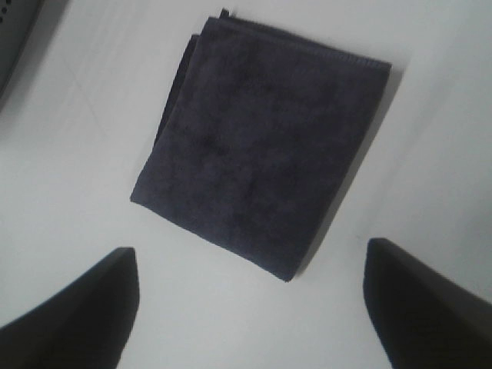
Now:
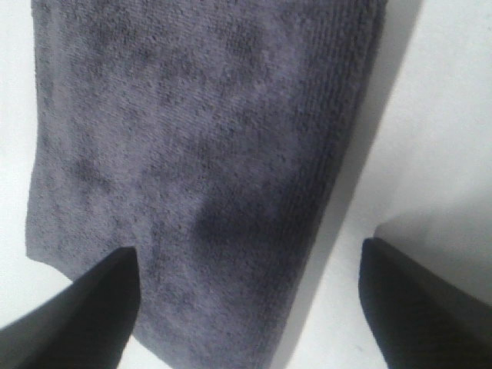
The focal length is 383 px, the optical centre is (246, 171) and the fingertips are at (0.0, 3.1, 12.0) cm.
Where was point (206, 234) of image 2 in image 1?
[288, 174]
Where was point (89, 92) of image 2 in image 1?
[225, 101]
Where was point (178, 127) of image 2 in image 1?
[281, 121]
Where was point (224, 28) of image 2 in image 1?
[317, 82]
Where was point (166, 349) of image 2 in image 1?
[248, 241]
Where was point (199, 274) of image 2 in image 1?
[280, 195]
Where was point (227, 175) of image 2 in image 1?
[306, 145]
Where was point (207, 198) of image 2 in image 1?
[293, 156]
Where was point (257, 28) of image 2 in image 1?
[336, 84]
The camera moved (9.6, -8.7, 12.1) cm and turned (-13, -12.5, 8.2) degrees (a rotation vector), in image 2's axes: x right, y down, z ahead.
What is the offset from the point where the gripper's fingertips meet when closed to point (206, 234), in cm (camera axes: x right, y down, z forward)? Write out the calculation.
In image 1: (288, 174)
Lens distortion: small
With the camera's turn undone = (288, 174) rotated by (13, 12.5, -8.2) degrees = (372, 71)
Parallax in x = 372 - 206 = 166 px
Pixels from centre = 372 - 246 = 126 px
Depth = (focal length * move right - pixels from centre * move ahead) / parallax = (383 * 9.6 - 126 * 12.1) / 166 = (3676.8 - 1524.6) / 166 = 2152.2 / 166 = 13.0 cm
Right of the camera = (x - centre x) * depth / focal length = (206 - 246) * 13.0 / 383 = -1.4 cm
Down from the camera = (y - centre y) * depth / focal length = (234 - 171) * 13.0 / 383 = 2.1 cm
Offset = (right, down, depth) - fingertips = (-1.4, 2.1, 13.0) - (0.0, 3.1, 12.0) = (-1.4, -1.0, 1.0) cm
Is that point where the fingertips would close? maybe
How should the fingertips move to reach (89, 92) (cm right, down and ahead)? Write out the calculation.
In image 1: (225, 101)
Lens distortion: small
With the camera's turn undone = (225, 101) rotated by (13, 12.5, -8.2) degrees = (293, 2)
Parallax in x = 293 - 89 = 204 px
Pixels from centre = 293 - 246 = 47 px
Depth = (focal length * move right - pixels from centre * move ahead) / parallax = (383 * 9.6 - 47 * 12.1) / 204 = (3676.8 - 568.7) / 204 = 3108.1 / 204 = 15.2 cm
Right of the camera = (x - centre x) * depth / focal length = (89 - 246) * 15.2 / 383 = -6.2 cm
Down from the camera = (y - centre y) * depth / focal length = (92 - 171) * 15.2 / 383 = -3.1 cm
Offset = (right, down, depth) - fingertips = (-6.2, -3.1, 15.2) - (0.0, 3.1, 12.0) = (-6.2, -6.2, 3.2) cm
Is that point where the fingertips would close? no
